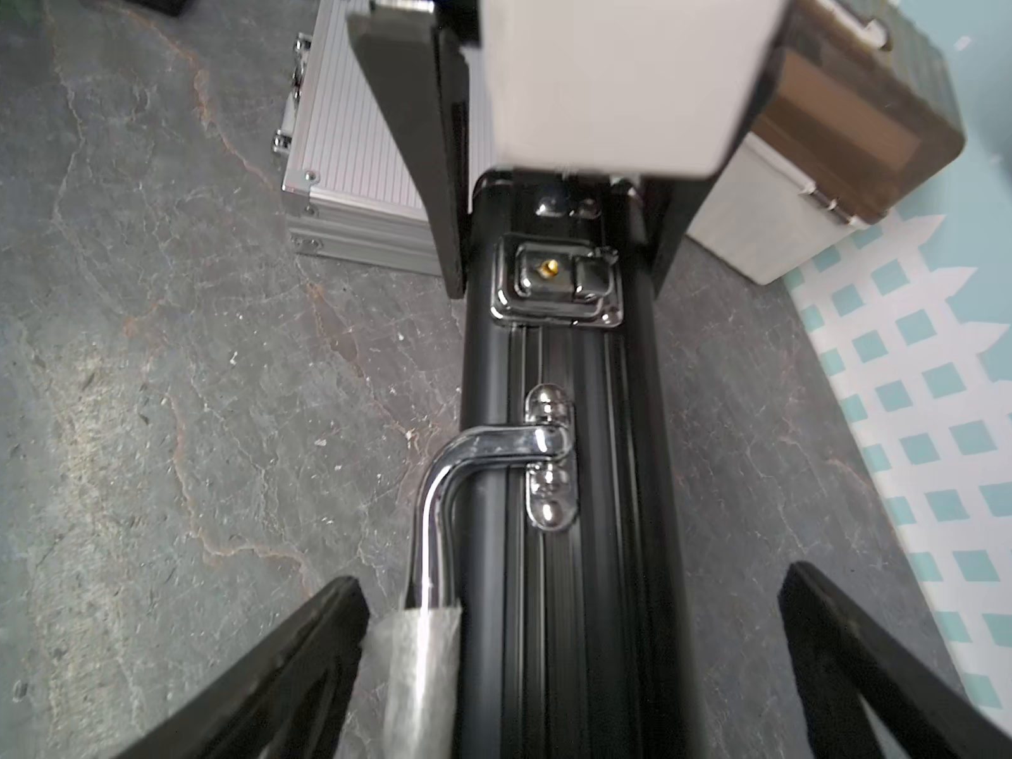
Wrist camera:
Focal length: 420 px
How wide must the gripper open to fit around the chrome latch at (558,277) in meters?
0.027

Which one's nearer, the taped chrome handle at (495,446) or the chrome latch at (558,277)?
taped chrome handle

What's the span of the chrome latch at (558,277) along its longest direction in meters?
0.038

